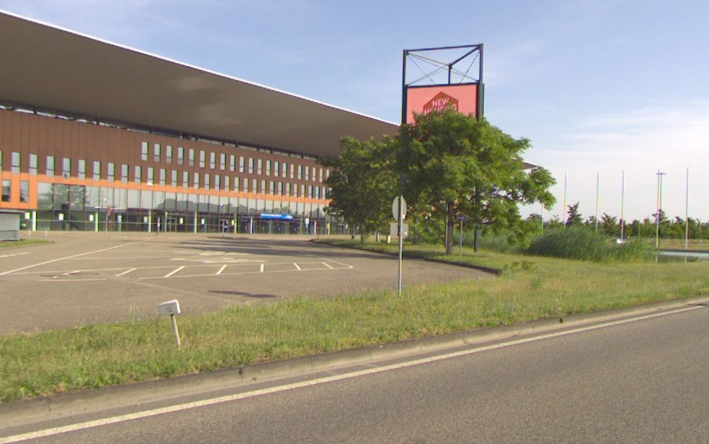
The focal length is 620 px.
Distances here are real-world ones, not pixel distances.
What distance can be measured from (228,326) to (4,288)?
8.24 metres

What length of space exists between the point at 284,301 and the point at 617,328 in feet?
19.9

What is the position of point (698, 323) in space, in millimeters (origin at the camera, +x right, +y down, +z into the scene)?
(6081, 1738, 11525)

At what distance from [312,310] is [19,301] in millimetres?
6229

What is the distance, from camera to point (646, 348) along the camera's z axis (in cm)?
884

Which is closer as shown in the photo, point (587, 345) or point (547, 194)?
point (587, 345)

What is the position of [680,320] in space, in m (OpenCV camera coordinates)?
(5.98, 1.75, 11.91)

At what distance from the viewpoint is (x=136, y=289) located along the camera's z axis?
50.1 feet

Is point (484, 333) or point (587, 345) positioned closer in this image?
point (587, 345)

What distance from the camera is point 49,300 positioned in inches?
501

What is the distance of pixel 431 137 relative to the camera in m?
37.1

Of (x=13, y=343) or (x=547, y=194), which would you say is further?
(x=547, y=194)

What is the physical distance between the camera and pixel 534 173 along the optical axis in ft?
129

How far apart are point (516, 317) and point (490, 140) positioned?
26.9 m

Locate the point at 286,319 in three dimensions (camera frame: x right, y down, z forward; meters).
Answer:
(-1.11, 1.52, 9.95)

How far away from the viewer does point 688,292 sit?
1610cm

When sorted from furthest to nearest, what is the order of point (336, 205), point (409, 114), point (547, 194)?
point (336, 205) > point (409, 114) > point (547, 194)

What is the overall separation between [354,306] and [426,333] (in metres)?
3.12

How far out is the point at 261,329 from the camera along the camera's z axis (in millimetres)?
9398

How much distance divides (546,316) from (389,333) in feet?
12.9

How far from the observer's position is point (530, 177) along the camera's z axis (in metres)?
37.8

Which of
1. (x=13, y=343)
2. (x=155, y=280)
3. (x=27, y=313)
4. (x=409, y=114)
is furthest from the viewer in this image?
(x=409, y=114)

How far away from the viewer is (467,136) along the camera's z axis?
36.2 meters
